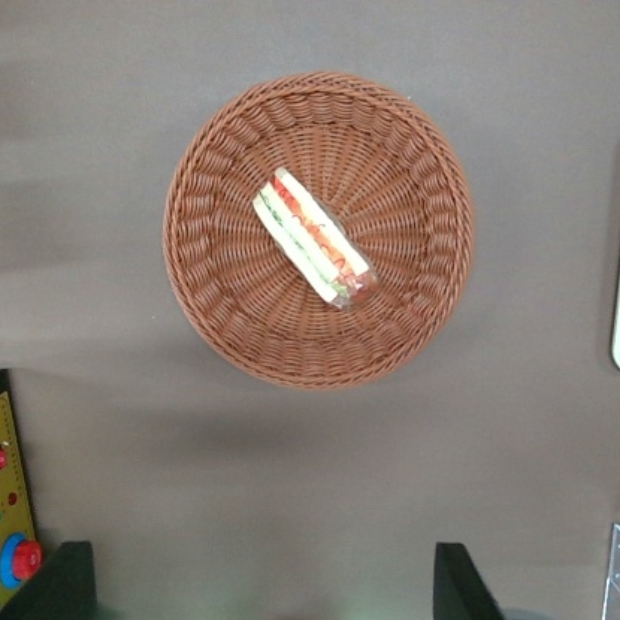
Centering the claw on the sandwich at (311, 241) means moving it 0.014 metres right and 0.103 metres up.
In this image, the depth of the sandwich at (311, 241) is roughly 0.508 metres.
